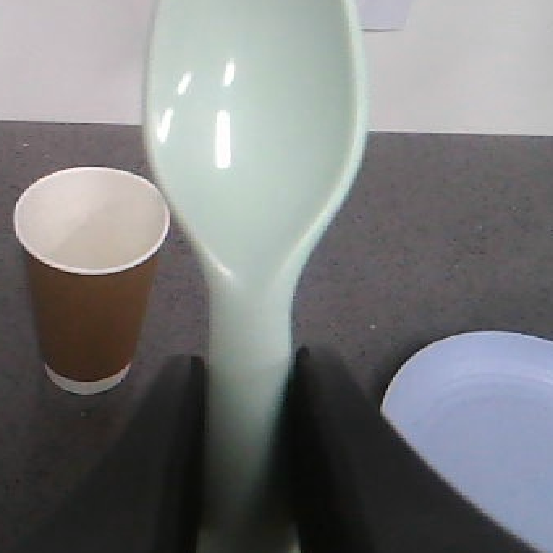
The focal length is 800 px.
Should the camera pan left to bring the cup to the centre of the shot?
yes
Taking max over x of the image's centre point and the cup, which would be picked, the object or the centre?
the centre
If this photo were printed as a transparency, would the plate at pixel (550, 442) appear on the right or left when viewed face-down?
left
